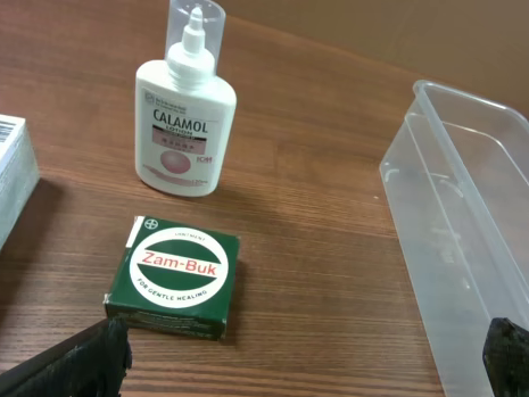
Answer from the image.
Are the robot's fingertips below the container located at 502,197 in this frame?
Yes.
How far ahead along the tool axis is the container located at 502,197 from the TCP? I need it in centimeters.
26.8 cm.
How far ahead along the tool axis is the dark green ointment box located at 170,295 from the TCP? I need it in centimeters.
9.1 cm.
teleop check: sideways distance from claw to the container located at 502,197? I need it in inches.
Right by 7.7 in.
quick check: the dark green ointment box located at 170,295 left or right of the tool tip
Left.
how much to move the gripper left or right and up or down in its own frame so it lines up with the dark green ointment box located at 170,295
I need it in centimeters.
Left by 7.7 cm / down by 6.3 cm.
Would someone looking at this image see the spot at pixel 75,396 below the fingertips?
Yes.
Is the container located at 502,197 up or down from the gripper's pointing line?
Down.
